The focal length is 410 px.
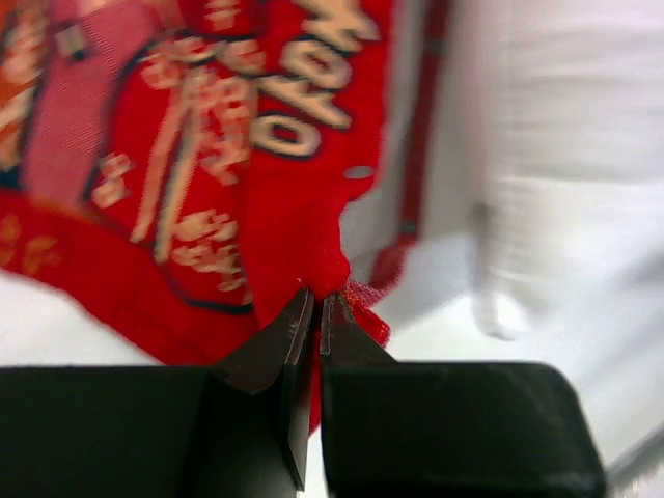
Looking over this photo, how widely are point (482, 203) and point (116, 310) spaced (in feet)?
0.80

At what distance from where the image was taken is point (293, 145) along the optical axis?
22.2 cm

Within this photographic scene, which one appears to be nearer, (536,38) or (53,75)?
(53,75)

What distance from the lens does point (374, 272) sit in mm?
267

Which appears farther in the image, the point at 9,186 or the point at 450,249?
the point at 450,249

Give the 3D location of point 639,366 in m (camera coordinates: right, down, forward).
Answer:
(0.238, 0.087, 0.312)

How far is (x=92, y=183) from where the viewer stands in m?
0.20

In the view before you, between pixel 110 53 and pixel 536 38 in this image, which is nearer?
pixel 110 53

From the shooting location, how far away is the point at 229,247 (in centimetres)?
21.4

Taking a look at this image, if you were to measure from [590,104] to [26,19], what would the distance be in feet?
1.11

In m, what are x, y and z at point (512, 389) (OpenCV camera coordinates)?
(0.014, 0.011, 0.033)

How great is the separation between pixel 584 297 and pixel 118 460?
338 millimetres

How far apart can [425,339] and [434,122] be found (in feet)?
0.49

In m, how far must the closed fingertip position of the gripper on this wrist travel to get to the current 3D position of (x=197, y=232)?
0.09

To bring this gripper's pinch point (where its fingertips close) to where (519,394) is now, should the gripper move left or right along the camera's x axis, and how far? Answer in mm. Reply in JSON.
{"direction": "right", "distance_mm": 21}

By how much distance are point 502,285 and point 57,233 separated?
0.929 feet

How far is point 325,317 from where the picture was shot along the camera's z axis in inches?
4.49

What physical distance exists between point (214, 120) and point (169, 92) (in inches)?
1.01

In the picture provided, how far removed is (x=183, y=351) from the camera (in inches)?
9.14

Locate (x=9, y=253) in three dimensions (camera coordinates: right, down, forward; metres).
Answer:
(-0.182, -0.001, 0.224)

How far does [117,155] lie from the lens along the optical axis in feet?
0.65

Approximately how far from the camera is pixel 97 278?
0.23m

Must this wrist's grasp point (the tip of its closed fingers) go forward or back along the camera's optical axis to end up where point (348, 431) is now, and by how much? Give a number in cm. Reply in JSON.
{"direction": "back", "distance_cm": 11.2}

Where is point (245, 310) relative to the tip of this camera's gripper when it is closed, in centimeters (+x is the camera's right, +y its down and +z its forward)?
(-4.4, 1.5, 7.6)

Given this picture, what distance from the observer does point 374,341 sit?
95mm
